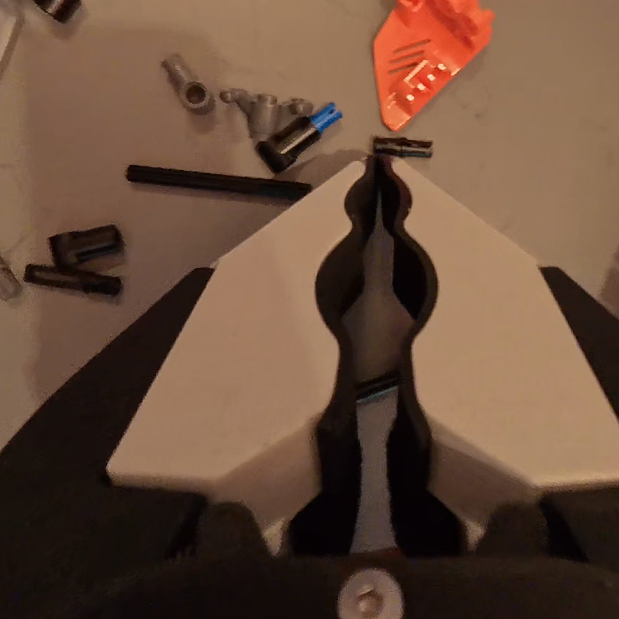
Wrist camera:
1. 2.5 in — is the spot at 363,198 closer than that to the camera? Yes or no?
no
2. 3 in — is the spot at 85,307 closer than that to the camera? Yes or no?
no
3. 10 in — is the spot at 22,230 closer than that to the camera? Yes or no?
yes
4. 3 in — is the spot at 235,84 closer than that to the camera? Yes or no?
no
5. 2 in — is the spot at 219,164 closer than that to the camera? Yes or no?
no
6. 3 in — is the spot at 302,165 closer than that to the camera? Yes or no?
no
